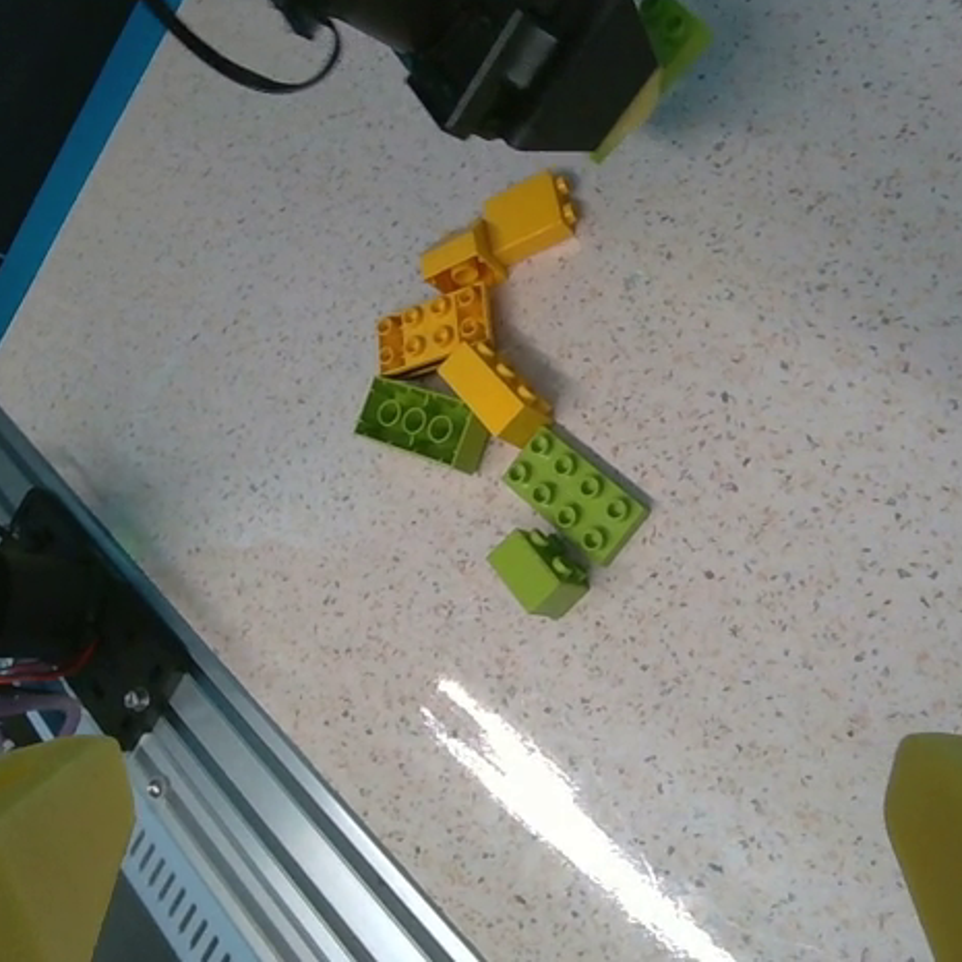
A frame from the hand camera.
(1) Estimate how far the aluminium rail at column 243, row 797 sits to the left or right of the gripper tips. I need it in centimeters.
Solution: left: 13.3
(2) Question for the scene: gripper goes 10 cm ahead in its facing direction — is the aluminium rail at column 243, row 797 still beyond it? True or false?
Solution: true
